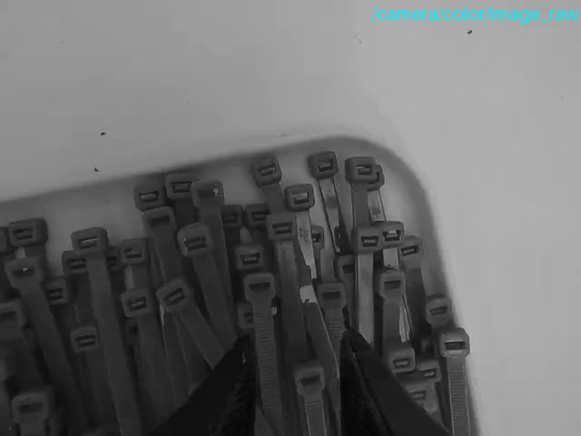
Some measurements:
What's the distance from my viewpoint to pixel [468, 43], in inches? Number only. 5.7
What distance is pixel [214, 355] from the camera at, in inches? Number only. 4.3
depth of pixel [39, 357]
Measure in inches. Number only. 4.3
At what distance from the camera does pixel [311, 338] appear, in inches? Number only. 4.6
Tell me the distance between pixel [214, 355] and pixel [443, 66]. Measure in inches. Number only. 5.4
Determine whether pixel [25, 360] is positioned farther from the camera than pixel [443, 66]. no
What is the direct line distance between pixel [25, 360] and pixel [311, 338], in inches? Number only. 3.4
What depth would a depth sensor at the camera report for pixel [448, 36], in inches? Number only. 5.6
